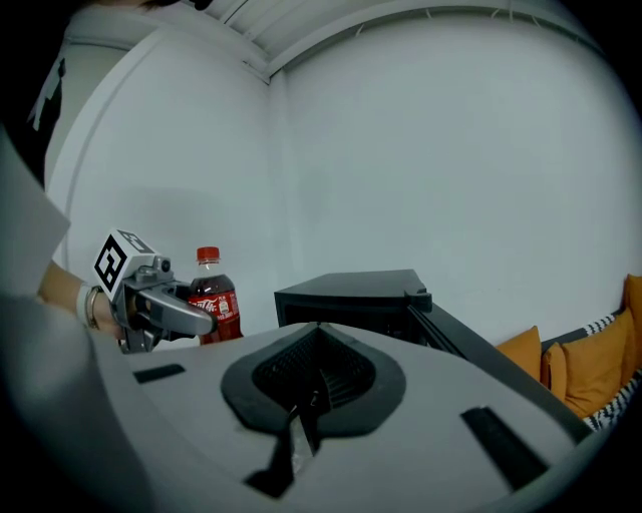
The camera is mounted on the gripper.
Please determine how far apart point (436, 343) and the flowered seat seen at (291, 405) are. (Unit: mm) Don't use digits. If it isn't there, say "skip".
skip
